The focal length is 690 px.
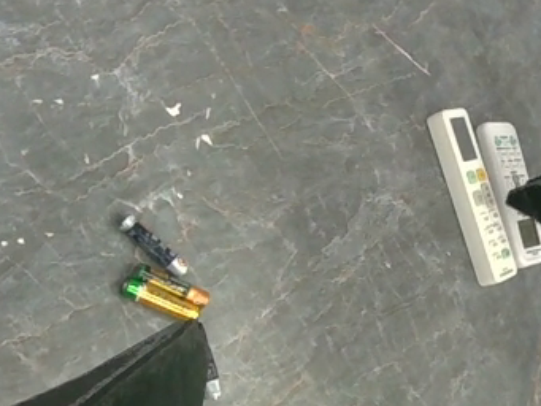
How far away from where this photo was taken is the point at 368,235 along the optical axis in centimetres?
48.9

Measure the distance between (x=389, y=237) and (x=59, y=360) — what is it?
9.73 inches

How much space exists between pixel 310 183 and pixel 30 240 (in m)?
0.184

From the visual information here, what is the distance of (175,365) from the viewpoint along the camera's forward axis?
13.0 centimetres

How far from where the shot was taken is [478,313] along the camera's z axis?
1.771 ft

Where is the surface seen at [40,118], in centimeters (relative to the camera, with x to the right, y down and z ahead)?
(-11.2, -4.2, 37.7)

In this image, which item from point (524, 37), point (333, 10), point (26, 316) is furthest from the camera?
point (524, 37)

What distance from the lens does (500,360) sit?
1.775 ft

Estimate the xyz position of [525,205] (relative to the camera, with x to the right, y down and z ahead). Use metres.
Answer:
(0.195, 0.001, 0.500)

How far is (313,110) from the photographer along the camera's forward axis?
1.610 feet

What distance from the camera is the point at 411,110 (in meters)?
0.556

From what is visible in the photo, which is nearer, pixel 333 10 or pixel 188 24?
pixel 188 24

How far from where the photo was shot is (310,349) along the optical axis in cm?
43.3

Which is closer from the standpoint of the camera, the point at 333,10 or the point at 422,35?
the point at 333,10

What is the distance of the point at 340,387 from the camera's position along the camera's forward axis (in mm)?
439

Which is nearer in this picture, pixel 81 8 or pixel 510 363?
pixel 81 8

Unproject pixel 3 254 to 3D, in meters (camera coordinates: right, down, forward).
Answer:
(-0.121, 0.025, 0.348)

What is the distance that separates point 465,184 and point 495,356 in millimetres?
145

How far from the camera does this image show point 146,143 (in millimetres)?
407

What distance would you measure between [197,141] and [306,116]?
92 mm

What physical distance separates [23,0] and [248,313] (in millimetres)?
203

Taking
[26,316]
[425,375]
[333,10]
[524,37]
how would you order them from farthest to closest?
1. [524,37]
2. [333,10]
3. [425,375]
4. [26,316]

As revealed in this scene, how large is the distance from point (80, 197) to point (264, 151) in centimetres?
12.5
